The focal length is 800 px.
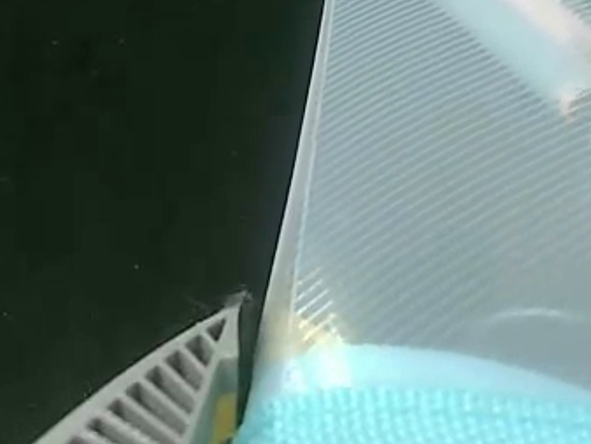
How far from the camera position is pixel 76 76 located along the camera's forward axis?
25.0 cm

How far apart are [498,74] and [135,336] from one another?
0.433 ft

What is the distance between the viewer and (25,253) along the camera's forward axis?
248mm

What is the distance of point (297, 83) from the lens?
0.25 meters

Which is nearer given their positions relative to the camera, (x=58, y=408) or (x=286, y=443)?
(x=286, y=443)

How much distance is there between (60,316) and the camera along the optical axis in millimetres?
246

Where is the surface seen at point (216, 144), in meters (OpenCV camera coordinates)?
(-0.024, -0.024, 0.247)

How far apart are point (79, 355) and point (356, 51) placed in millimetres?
124

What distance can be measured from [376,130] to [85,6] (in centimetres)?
11.3

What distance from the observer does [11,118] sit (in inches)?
9.85

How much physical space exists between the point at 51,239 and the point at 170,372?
144 millimetres

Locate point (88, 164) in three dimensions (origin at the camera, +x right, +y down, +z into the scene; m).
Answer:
(-0.063, -0.018, 0.248)

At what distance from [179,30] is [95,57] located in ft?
0.09

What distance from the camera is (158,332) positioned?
24.7cm

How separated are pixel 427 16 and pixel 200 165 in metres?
0.08

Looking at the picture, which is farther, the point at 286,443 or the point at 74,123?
the point at 74,123

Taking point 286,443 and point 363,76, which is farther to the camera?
point 363,76

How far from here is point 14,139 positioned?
250 millimetres

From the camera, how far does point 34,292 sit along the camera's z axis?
24.7 centimetres

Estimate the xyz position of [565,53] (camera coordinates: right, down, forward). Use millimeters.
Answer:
(74, -46, 217)

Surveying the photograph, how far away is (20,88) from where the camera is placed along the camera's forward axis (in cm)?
25.1
